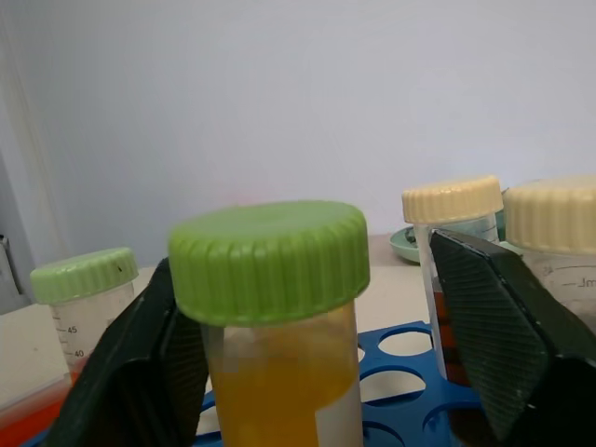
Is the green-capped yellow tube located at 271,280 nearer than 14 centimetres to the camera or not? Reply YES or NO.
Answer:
YES
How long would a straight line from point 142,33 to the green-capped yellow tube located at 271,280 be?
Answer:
98.4 centimetres
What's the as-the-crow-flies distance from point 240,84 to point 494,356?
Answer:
78.6 centimetres
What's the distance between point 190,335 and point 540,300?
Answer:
6.3 centimetres
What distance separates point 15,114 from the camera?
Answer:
97.5 centimetres
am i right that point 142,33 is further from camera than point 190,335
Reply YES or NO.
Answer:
YES
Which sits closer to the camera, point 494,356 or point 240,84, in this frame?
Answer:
point 494,356
